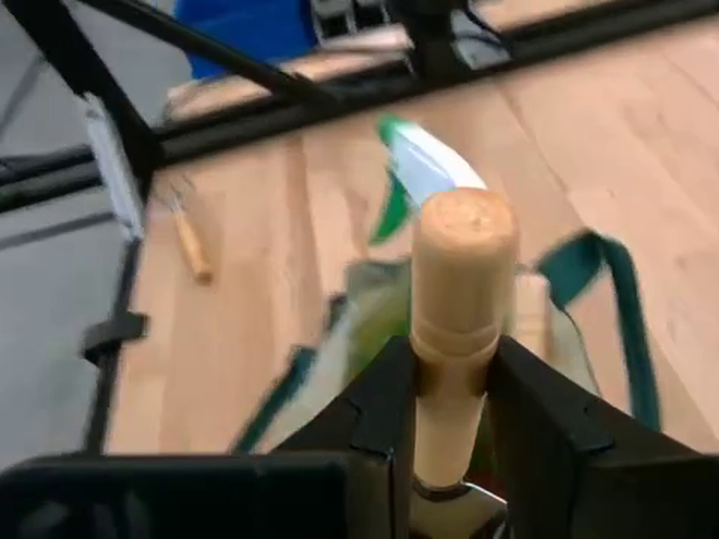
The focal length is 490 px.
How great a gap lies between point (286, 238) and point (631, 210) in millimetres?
323

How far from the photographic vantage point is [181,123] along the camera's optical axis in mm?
634

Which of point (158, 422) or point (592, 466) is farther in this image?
point (158, 422)

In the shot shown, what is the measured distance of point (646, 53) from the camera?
1.757 feet

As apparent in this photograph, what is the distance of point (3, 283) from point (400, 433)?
2.478m

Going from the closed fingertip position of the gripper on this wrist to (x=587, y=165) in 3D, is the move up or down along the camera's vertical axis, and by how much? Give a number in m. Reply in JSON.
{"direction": "up", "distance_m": 0.121}

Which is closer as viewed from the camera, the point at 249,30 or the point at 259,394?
the point at 259,394

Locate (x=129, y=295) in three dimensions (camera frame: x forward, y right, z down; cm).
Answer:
(49.1, -22.5, 2.6)

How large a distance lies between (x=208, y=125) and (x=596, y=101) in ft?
1.528

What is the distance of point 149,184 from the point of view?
602 millimetres

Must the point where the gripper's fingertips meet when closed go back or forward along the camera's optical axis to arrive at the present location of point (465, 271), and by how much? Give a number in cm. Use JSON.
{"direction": "back", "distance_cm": 3.0}

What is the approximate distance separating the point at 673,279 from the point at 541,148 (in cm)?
19.1

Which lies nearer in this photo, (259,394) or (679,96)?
(259,394)

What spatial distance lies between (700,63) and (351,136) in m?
0.401

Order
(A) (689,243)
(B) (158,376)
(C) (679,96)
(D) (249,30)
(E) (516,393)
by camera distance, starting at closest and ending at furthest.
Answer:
(E) (516,393) → (A) (689,243) → (B) (158,376) → (C) (679,96) → (D) (249,30)

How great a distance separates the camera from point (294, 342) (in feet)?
1.334

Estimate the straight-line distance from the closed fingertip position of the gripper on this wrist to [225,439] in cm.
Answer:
30.6

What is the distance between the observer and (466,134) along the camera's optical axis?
523 millimetres

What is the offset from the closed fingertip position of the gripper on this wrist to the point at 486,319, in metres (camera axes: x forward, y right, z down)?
(-0.023, 0.003, -0.010)

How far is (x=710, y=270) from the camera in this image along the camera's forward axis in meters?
0.350

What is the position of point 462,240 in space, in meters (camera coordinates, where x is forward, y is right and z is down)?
(0.075, 0.016, -0.005)

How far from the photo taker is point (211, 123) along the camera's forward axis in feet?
2.052

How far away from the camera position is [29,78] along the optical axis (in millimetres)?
2993

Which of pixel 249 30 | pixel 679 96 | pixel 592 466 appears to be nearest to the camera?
pixel 592 466

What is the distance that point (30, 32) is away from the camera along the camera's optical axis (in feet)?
1.595

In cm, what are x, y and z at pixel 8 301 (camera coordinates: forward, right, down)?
(199.5, -137.7, 12.8)

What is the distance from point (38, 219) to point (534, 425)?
8.929 feet
